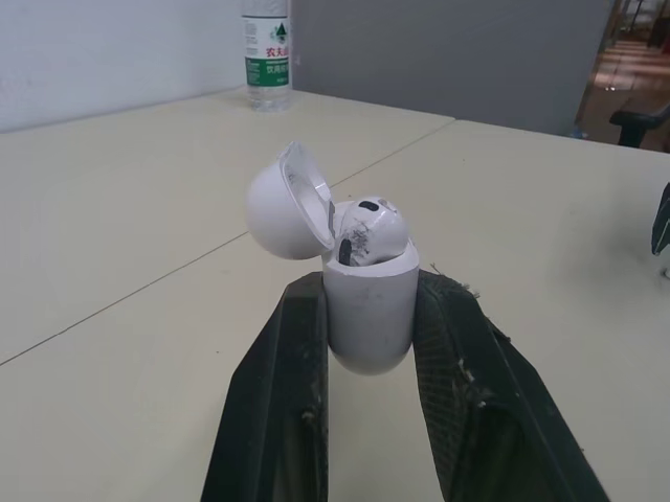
How far into the scene is the lid located at (289, 201), counting from the camera? Roughly is fine. Answer: 7 cm
Can the hand, opened 4 cm, get around the lid located at (289, 201)? (yes/no) Answer: yes
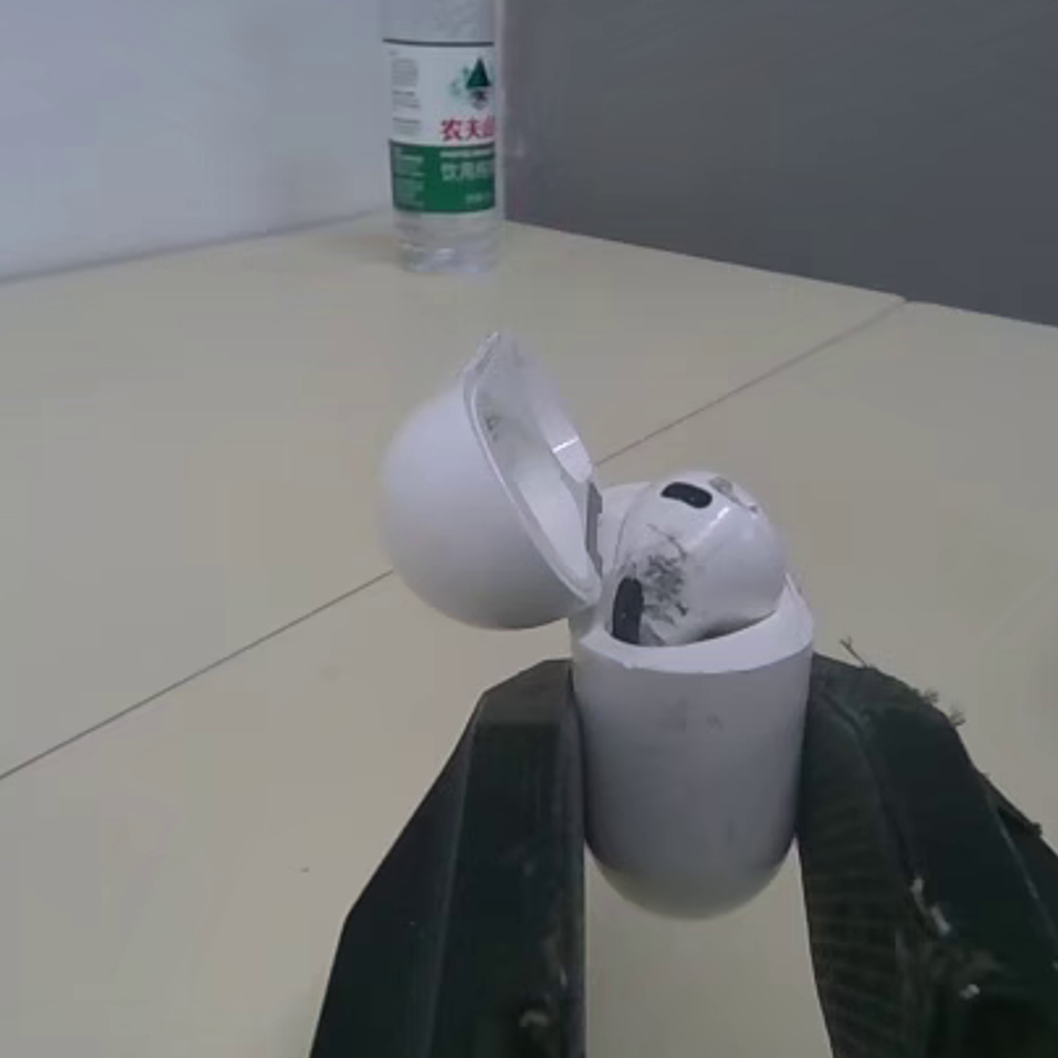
How far into the scene is the lid, counting from the camera? Roughly is fine. Answer: 7 cm
